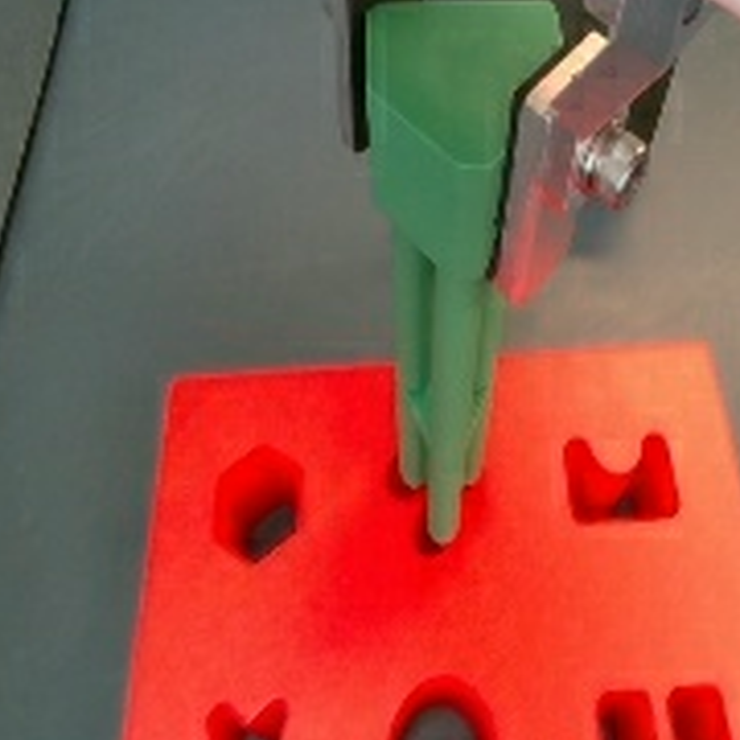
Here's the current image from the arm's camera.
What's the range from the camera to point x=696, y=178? 360 millimeters
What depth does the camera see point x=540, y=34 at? 128 millimeters
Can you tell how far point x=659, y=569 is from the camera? 233 millimeters
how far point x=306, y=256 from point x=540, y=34 241 millimeters
